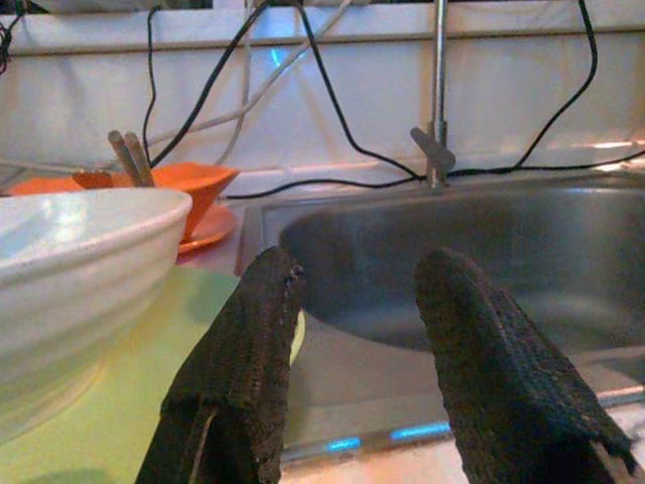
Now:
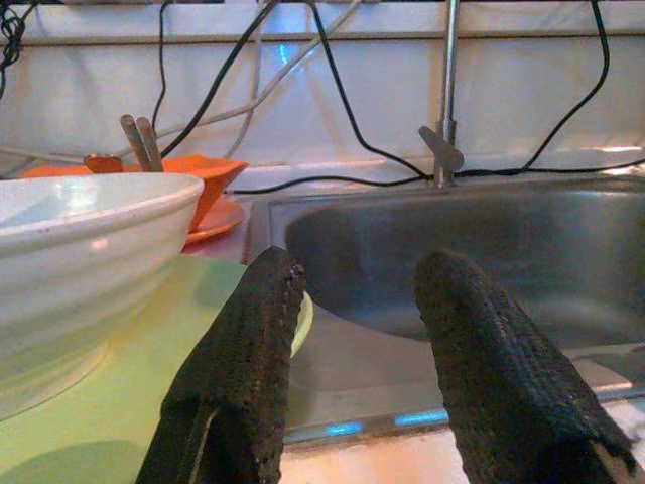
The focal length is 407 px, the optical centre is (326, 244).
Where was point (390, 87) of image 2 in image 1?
[381, 88]
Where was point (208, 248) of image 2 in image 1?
[201, 258]
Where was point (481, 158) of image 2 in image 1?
[473, 158]
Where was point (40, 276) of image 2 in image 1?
[27, 308]
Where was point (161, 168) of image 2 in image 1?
[152, 182]
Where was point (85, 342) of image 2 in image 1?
[76, 366]
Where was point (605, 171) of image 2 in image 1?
[597, 168]
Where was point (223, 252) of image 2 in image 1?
[216, 261]
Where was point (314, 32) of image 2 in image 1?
[304, 36]
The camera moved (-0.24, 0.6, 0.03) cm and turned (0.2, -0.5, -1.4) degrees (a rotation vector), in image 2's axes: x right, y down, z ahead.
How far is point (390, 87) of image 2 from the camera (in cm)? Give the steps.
Match in image 1: (381, 88)
Lens distortion: small
With the camera's turn undone = (381, 88) rotated by (-0.2, 0.5, 1.4) degrees = (388, 91)
Shift in y = 91 - 87 = 4 px, too small to triangulate
Estimated depth ~ 54.5 cm
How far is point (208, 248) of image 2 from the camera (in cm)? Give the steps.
Match in image 1: (201, 258)
Lens distortion: small
With the camera's turn undone = (201, 258) rotated by (-0.2, 0.5, 1.4) degrees = (205, 256)
Shift in y = 256 - 248 = 8 px, too small to triangulate
Estimated depth ~ 32.8 cm
